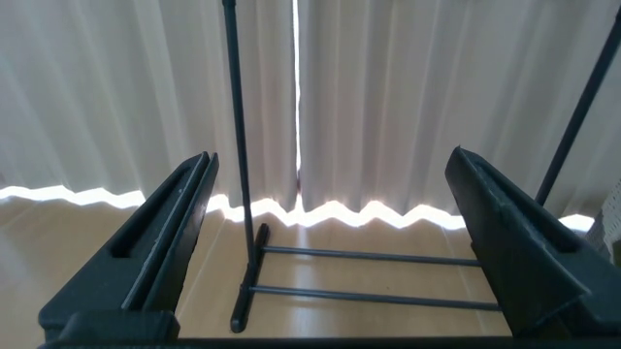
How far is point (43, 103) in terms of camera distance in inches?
44.54

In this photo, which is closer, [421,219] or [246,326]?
[246,326]

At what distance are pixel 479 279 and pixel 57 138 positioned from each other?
5.132 feet

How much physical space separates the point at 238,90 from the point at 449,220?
35.74 inches

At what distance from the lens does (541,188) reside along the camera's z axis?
0.763 metres

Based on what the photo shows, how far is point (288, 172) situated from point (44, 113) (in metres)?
0.912

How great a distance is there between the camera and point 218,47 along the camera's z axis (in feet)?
3.110

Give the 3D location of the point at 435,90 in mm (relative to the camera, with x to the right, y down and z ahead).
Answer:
(384, -246, 967)

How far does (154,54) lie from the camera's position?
100.7 centimetres

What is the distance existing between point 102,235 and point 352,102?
1011mm

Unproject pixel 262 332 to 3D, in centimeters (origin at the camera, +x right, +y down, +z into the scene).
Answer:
(-12.2, 42.8, 84.8)

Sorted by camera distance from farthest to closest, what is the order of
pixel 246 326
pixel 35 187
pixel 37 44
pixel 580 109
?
pixel 35 187 → pixel 37 44 → pixel 246 326 → pixel 580 109

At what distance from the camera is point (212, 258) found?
1064 mm

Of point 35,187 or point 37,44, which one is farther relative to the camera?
point 35,187

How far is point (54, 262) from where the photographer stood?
105.4 centimetres

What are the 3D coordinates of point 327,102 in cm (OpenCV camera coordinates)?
(6.2, -22.6, 103.5)

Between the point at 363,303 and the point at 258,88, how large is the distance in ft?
2.429

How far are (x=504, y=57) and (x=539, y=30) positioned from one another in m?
0.101

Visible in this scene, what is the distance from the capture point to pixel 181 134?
1.140 metres

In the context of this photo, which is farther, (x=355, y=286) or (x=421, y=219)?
(x=421, y=219)

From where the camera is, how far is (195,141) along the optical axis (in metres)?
1.156

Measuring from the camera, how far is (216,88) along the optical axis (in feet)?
3.351

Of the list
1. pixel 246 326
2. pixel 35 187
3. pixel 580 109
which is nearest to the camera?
pixel 580 109
